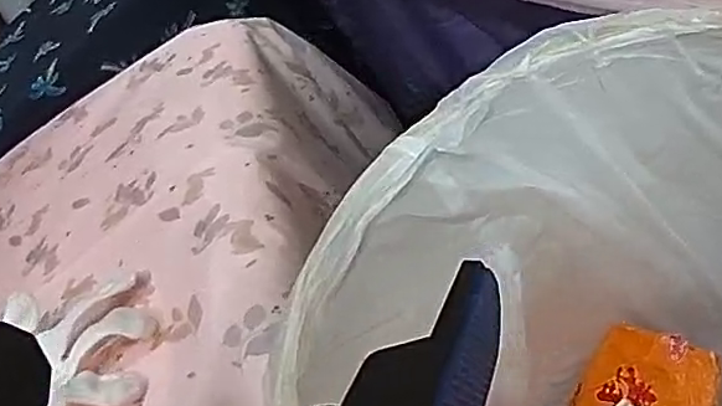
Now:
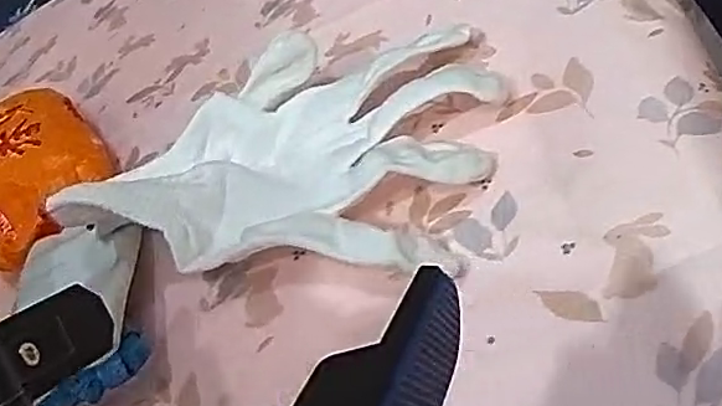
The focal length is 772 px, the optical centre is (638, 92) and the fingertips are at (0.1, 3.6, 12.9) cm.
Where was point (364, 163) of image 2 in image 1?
[59, 395]
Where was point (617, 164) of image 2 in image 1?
[207, 383]
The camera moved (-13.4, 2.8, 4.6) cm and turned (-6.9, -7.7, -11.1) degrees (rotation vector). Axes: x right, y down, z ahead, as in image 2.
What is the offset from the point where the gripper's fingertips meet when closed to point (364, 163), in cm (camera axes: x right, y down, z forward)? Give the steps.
Same point in image 1: (59, 395)
Lens distortion: too large to triangulate
Depth ≈ 23.1 cm
Right of the camera ≈ -8.6 cm
Down from the camera ≈ 2.2 cm
From the fingertips = (right, down, depth) - fingertips = (-8.6, 2.2, 23.1) - (0.1, 3.6, 12.9) = (-8.7, -1.4, 10.2) cm
Would closing now pinch that exact spot? no
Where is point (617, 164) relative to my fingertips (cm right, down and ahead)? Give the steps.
Same point in image 1: (207, 383)
Lens distortion: too large to triangulate
Depth ≈ 22.3 cm
Right of the camera = (x - centre x) · depth / focal length = (617 - 638) · 22.3 / 772 = -0.6 cm
Down from the camera = (y - centre y) · depth / focal length = (164 - 92) · 22.3 / 772 = 2.1 cm
From the fingertips = (right, down, depth) - fingertips = (-0.6, 2.1, 22.3) - (0.1, 3.6, 12.9) = (-0.7, -1.5, 9.4) cm
Would closing now pinch that exact spot? no
